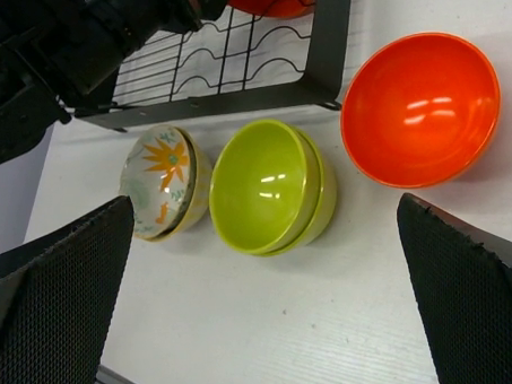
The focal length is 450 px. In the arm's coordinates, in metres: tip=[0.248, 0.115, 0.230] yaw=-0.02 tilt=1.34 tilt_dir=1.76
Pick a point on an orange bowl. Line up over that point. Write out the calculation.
Orange bowl: at (421, 111)
Going straight down, the gripper lands at: (478, 256)
Offset right in the picture ≈ -0.015 m
Offset up in the picture ≈ 0.104 m
Picture right, in the arm's axes = (cos(yaw), sin(yaw)) = (cos(-0.02), sin(-0.02)) = (1.000, -0.020)
Picture up, in the arm's axes = (-sin(yaw), cos(yaw)) = (0.020, 1.000)
Move = offset right × picture right + offset up × picture up = -0.015 × (1.000, -0.020) + 0.104 × (0.020, 1.000) = (-0.013, 0.104) m
New position = tip + move = (0.248, 0.115) + (-0.013, 0.104) = (0.235, 0.219) m
Distance to move = √((-0.013)² + 0.104²) = 0.105 m
Already lined up (within 0.02 m)? 0.105 ≥ 0.02, so no
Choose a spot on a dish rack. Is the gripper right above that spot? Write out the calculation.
Dish rack: at (246, 62)
Going straight down, the gripper lands at: (478, 256)
Offset right in the picture ≈ -0.198 m
Offset up in the picture ≈ 0.219 m
Picture right, in the arm's axes = (cos(yaw), sin(yaw)) = (cos(-0.02), sin(-0.02)) = (1.000, -0.020)
Picture up, in the arm's axes = (-sin(yaw), cos(yaw)) = (0.020, 1.000)
Move = offset right × picture right + offset up × picture up = -0.198 × (1.000, -0.020) + 0.219 × (0.020, 1.000) = (-0.194, 0.223) m
New position = tip + move = (0.248, 0.115) + (-0.194, 0.223) = (0.054, 0.338) m
Distance to move = √((-0.194)² + 0.223²) = 0.296 m
Lined up (within 0.02 m)? 0.296 ≥ 0.02, so no
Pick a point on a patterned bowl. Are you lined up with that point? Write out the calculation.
Patterned bowl: at (159, 169)
Going straight down, the gripper lands at: (478, 256)
Offset right in the picture ≈ -0.322 m
Offset up in the picture ≈ 0.120 m
Picture right, in the arm's axes = (cos(yaw), sin(yaw)) = (cos(-0.02), sin(-0.02)) = (1.000, -0.020)
Picture up, in the arm's axes = (-sin(yaw), cos(yaw)) = (0.020, 1.000)
Move = offset right × picture right + offset up × picture up = -0.322 × (1.000, -0.020) + 0.120 × (0.020, 1.000) = (-0.320, 0.126) m
New position = tip + move = (0.248, 0.115) + (-0.320, 0.126) = (-0.072, 0.241) m
Distance to move = √((-0.320)² + 0.126²) = 0.344 m
Lined up (within 0.02 m)? 0.344 ≥ 0.02, so no
